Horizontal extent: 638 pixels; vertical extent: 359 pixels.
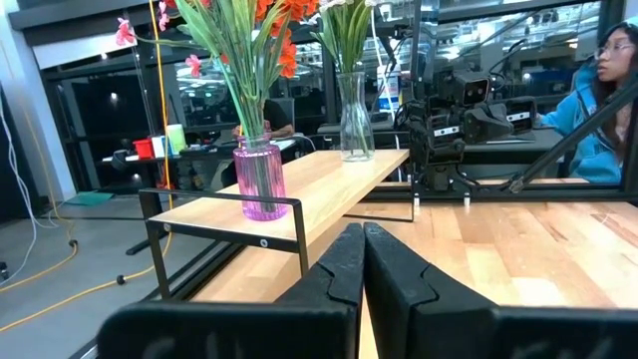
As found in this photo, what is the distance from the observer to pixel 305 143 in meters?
2.398

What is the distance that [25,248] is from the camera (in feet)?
9.615

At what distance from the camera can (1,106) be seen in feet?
11.530

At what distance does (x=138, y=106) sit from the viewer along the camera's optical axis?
380.3 cm

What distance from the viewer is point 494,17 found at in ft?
10.098

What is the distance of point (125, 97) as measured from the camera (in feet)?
12.546

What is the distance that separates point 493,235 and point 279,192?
1.368ft

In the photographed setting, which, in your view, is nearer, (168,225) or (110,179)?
(168,225)

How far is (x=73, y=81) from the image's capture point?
3.913m

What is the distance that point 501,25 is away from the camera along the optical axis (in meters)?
3.075

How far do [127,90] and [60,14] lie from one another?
3.408ft

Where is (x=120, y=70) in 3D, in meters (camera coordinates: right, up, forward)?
(-2.390, 1.332, 3.784)

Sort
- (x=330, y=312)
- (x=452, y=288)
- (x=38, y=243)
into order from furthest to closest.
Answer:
(x=38, y=243) > (x=452, y=288) > (x=330, y=312)

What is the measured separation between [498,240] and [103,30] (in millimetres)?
4627

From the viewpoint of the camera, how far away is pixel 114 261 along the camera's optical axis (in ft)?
8.232

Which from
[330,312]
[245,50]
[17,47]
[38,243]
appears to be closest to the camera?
[330,312]

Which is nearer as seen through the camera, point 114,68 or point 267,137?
point 267,137

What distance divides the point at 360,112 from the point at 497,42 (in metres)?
3.306

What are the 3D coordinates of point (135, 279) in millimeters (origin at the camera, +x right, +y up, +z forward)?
(-1286, -667, 2202)

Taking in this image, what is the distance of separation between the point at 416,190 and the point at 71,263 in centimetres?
291.2

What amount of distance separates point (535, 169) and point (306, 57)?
9.863 feet

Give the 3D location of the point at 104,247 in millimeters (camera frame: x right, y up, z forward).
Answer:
(-1902, -568, 2792)
